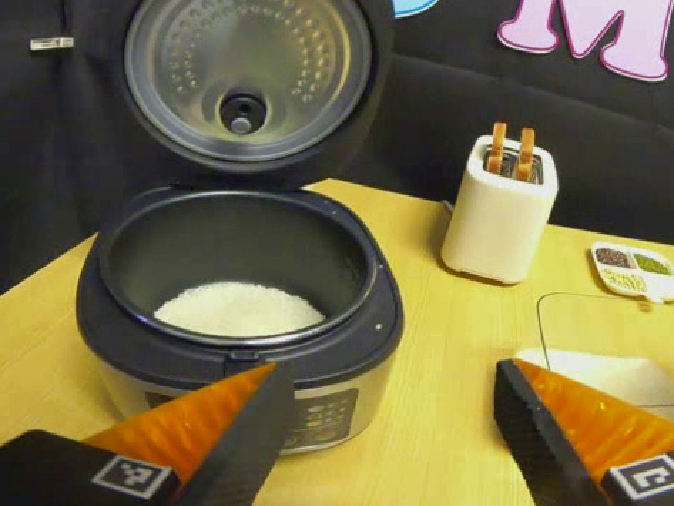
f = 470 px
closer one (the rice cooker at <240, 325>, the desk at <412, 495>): desk
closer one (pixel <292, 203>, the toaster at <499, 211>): pixel <292, 203>
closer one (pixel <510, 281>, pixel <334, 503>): pixel <334, 503>
